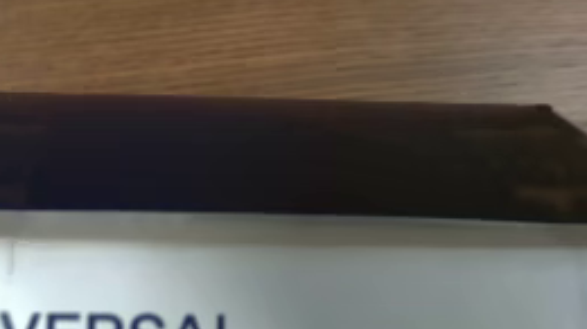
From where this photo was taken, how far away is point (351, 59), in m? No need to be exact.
0.24

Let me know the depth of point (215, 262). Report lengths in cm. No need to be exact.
5

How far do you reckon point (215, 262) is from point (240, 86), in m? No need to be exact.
0.19

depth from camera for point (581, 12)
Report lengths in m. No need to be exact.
0.27

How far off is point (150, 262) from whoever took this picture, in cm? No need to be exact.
5

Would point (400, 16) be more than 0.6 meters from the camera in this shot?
No.

